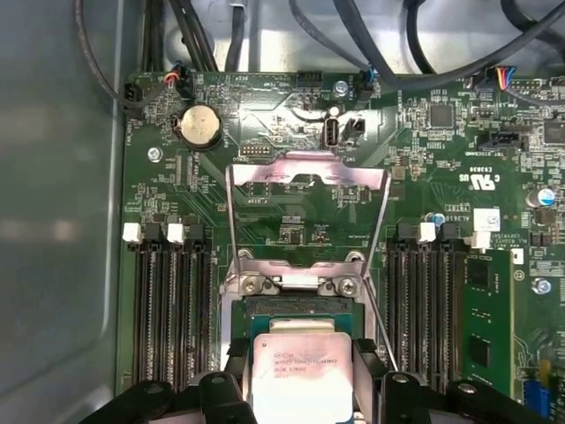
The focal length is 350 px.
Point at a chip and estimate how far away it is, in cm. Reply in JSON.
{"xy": [440, 112], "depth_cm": 17.8}
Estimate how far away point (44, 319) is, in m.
0.12
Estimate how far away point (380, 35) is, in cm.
19.5
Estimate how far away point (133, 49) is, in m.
0.19
